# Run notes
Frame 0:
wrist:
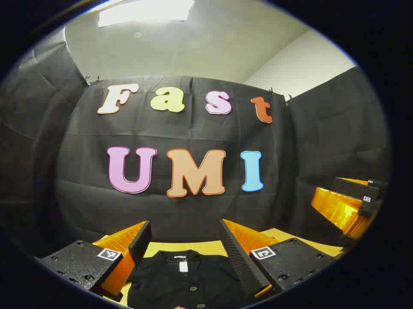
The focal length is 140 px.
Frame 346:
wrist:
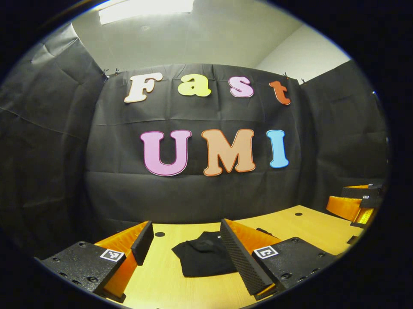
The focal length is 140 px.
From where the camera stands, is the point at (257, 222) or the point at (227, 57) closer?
point at (257, 222)

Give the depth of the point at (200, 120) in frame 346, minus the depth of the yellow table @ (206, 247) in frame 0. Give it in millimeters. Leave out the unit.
224

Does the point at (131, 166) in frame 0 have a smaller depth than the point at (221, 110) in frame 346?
yes

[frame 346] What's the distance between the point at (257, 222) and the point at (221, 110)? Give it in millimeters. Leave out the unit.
786

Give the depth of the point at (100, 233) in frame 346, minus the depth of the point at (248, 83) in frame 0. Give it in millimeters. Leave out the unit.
-1542

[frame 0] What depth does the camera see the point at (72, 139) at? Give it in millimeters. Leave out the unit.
566

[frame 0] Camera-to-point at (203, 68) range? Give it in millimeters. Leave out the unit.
1943

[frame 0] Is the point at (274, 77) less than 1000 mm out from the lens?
no

